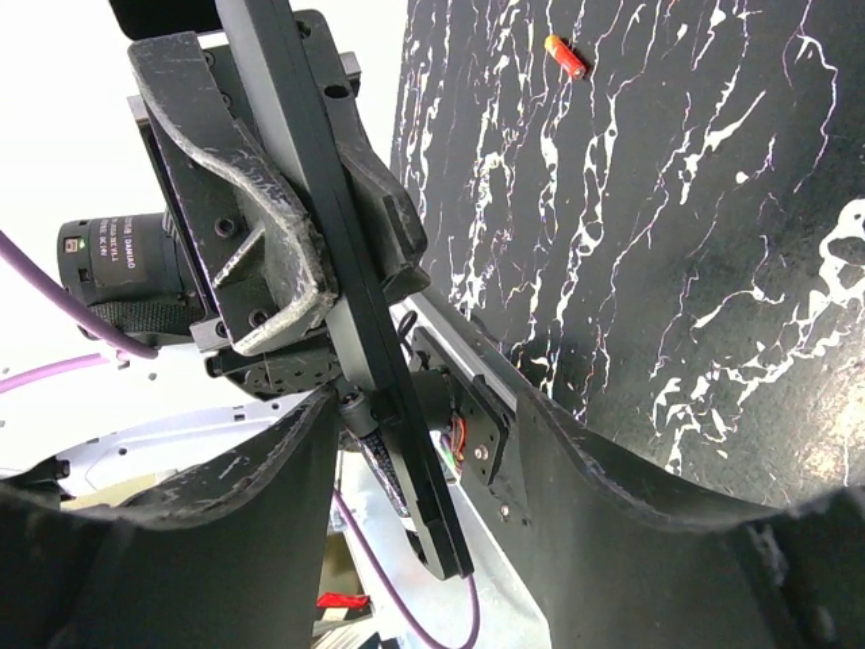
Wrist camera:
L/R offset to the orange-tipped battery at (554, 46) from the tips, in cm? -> 8.3 cm right
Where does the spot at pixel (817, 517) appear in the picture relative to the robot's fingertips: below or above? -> below
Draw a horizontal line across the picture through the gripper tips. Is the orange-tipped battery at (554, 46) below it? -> no
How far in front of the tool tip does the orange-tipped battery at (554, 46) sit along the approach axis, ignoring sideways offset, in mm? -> approximately 300 mm
